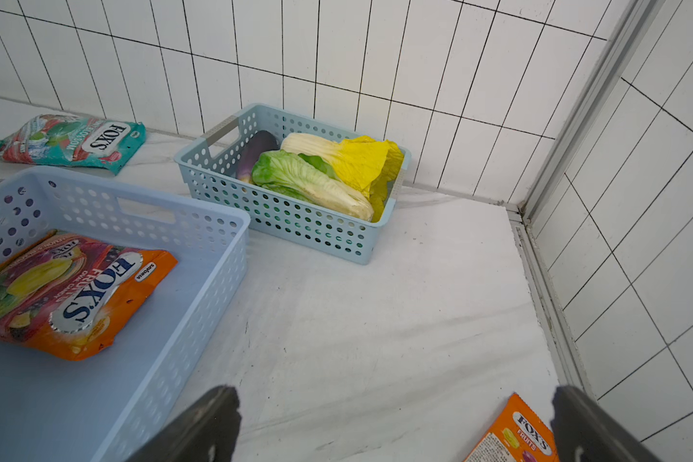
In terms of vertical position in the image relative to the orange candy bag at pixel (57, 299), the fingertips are further down.
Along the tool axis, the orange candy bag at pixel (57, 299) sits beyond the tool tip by 184 mm.
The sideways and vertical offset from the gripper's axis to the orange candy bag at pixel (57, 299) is 330 mm to the left and 119 mm down.
